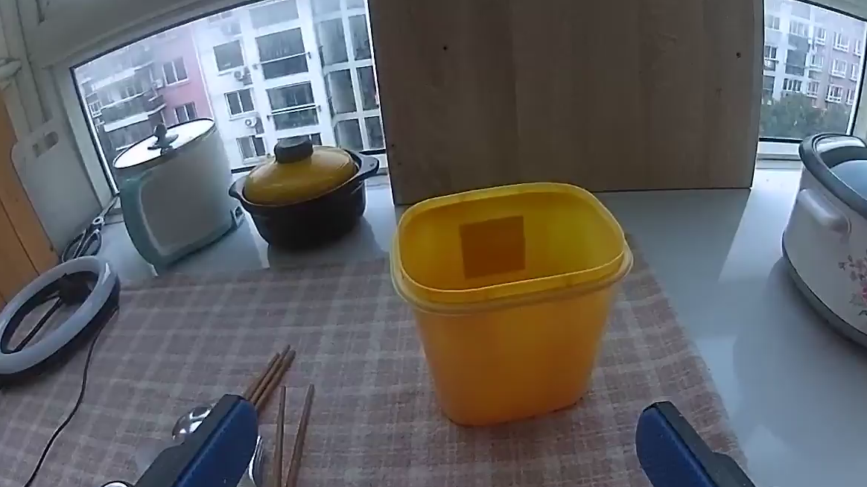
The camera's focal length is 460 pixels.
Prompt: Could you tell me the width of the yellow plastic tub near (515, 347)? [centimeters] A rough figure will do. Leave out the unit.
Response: 12

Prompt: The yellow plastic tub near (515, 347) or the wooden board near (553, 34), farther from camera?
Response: wooden board

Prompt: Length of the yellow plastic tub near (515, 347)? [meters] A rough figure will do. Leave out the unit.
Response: 0.17

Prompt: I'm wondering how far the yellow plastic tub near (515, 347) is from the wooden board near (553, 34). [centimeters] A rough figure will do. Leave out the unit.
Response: 43

